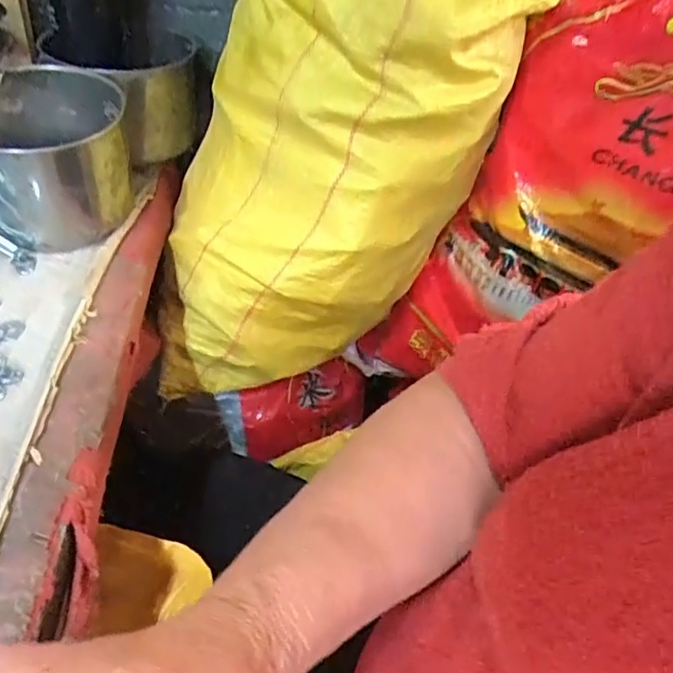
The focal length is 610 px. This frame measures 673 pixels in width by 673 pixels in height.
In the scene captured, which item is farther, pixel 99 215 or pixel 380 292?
pixel 380 292

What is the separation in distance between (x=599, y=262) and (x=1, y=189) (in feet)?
1.498

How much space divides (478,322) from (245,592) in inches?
15.57

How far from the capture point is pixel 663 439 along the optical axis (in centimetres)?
19.6

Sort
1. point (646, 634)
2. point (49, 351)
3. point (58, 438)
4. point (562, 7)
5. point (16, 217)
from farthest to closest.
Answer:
1. point (562, 7)
2. point (16, 217)
3. point (49, 351)
4. point (58, 438)
5. point (646, 634)

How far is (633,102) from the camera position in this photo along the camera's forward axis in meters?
0.478

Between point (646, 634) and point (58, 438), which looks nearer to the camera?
point (646, 634)

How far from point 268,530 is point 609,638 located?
0.132 m

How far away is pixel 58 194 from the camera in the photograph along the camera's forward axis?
45.5 cm

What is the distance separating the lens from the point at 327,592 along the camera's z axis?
0.776 ft

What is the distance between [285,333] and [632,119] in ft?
1.072

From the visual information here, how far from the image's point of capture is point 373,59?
42.1cm

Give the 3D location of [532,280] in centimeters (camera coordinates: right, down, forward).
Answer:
(16.3, -4.7, 52.0)

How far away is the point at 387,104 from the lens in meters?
0.443

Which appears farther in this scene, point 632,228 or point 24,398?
point 632,228

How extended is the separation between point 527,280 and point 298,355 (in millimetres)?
217

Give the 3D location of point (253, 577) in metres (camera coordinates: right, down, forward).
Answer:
(-0.031, 0.090, 0.227)

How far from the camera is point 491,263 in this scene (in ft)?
1.772

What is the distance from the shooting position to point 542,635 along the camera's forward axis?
0.201 meters

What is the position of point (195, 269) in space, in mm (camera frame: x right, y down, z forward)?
(-125, -59, 539)

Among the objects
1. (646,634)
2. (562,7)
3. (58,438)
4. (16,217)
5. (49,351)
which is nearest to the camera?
(646,634)

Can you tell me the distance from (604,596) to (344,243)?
35.0 cm

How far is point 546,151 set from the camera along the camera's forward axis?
49.8 centimetres
